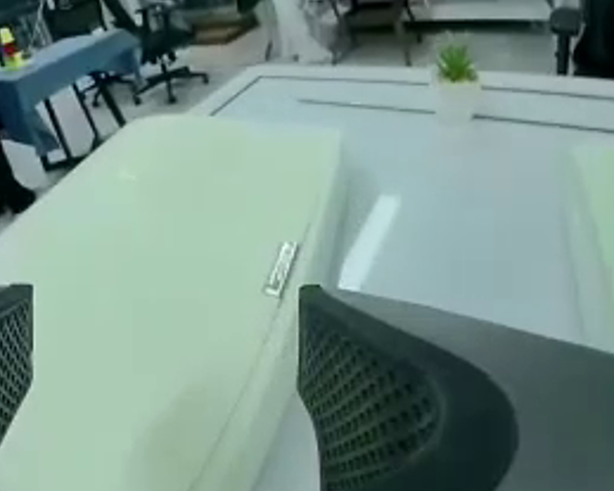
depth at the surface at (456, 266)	28.0 centimeters
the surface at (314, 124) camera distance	43.6 centimeters
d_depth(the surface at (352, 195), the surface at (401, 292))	7.3 centimeters
